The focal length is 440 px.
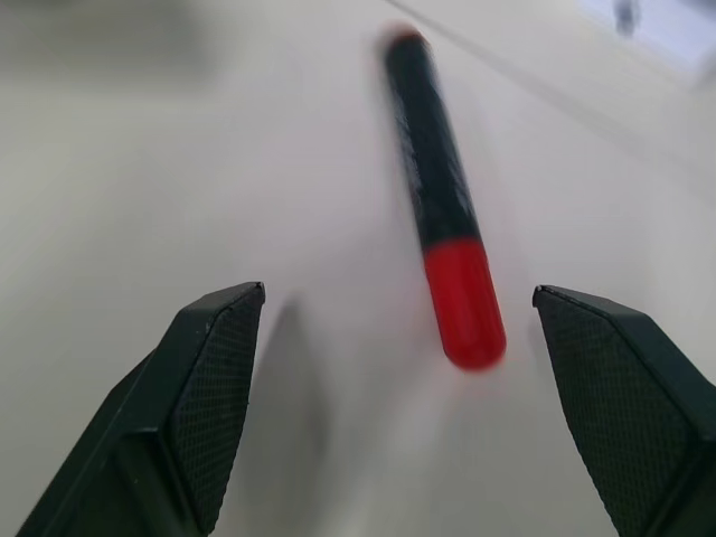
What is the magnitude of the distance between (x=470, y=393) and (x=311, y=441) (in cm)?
4.5

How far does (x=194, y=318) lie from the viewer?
0.073 meters

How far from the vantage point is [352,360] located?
11.6 cm

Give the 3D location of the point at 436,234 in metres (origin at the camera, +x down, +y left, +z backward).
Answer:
(-0.010, -0.024, -0.128)

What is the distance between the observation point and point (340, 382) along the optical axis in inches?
4.42

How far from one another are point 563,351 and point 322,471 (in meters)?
0.059

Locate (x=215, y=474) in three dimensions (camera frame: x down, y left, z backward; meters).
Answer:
(0.033, 0.022, -0.070)

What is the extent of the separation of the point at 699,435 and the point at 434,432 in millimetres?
63

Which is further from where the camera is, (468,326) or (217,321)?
(468,326)

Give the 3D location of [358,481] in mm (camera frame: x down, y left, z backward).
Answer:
(50, -1, -102)

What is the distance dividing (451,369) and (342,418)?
1.32 inches

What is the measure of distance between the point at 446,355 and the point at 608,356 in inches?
2.05

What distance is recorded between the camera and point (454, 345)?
11.8 centimetres

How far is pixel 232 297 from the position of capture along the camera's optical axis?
0.084 meters

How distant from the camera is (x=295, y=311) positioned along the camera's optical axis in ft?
0.386

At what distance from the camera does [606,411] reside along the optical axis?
0.073 m

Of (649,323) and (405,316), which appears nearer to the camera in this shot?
(649,323)

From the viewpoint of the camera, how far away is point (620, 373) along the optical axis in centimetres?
7.0

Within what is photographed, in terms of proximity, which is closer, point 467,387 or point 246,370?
point 246,370

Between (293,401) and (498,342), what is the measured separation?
0.055m

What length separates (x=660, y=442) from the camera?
0.199 feet
